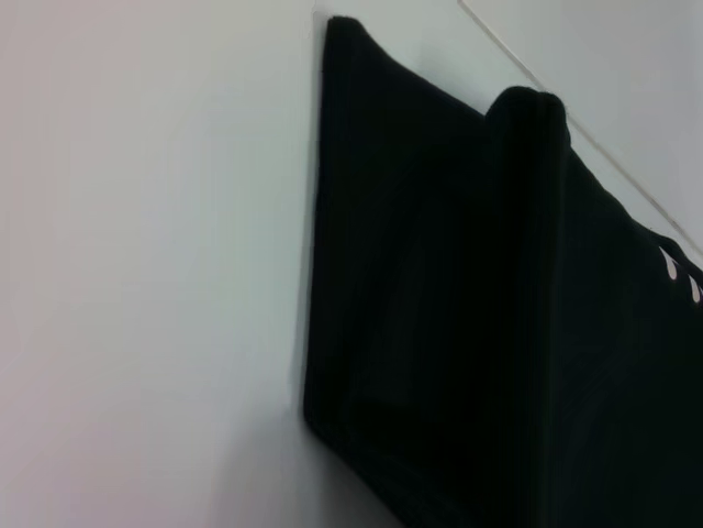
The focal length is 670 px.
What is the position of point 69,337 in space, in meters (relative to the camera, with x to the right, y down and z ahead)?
(-0.061, 0.016, 0.150)

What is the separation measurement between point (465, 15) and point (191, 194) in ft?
0.63

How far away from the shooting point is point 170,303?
17.0 centimetres

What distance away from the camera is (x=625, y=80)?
448 mm

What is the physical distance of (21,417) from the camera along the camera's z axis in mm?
139

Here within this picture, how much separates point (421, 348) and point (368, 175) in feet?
0.21

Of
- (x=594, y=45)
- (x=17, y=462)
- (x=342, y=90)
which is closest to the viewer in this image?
(x=17, y=462)

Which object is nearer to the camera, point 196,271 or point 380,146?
point 196,271

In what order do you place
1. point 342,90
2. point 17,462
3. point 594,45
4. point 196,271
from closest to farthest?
point 17,462 < point 196,271 < point 342,90 < point 594,45

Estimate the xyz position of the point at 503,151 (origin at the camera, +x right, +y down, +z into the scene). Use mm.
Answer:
(66, -48, 277)

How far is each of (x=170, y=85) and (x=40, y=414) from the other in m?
0.10

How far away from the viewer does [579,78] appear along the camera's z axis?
39.4cm

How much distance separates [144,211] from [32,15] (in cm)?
5.4

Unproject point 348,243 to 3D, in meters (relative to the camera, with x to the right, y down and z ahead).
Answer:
(0.001, -0.008, 0.219)

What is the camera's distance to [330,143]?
8.91 inches

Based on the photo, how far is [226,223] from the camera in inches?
7.47

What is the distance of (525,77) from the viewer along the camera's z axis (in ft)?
1.14

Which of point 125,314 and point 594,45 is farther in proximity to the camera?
point 594,45

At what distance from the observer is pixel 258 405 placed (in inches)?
7.10

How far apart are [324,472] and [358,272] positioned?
6.5 centimetres

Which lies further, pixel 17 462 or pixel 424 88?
pixel 424 88

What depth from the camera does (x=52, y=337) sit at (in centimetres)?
14.8

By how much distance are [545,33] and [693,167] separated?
0.677 feet
